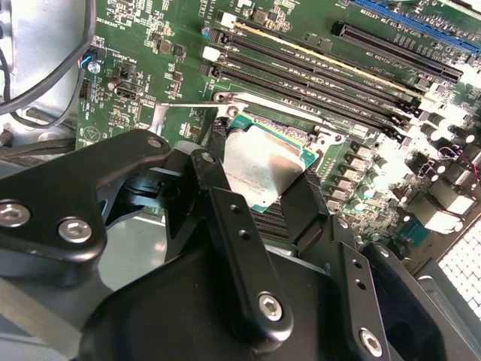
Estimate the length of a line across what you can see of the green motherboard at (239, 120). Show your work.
True size ≈ 29.6 cm
Edge pixels: (79, 120), (475, 120)
Size in the image = 475 - 79 = 396 px
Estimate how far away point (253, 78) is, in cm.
20.1
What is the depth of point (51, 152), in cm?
24.2
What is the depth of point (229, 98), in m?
0.210
